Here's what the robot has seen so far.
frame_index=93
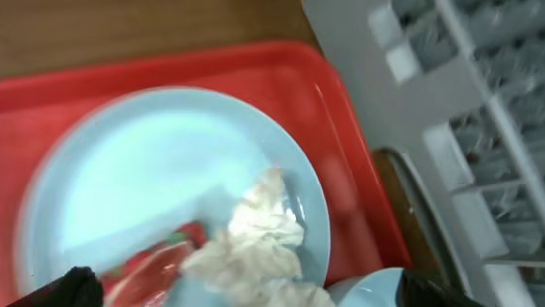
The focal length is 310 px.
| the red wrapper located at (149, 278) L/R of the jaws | left |
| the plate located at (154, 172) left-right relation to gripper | left |
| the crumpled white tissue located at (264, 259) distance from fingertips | 10.3cm |
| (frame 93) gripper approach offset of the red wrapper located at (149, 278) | 6.1cm |
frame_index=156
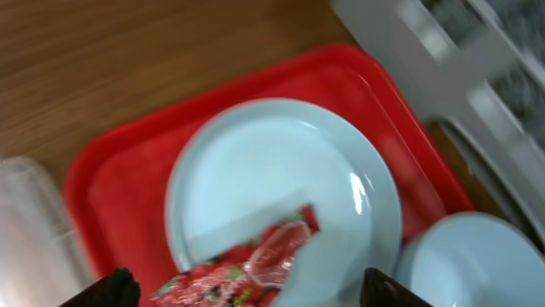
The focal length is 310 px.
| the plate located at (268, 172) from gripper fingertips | 17.5cm |
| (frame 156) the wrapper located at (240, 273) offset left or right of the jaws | left 0.5cm |
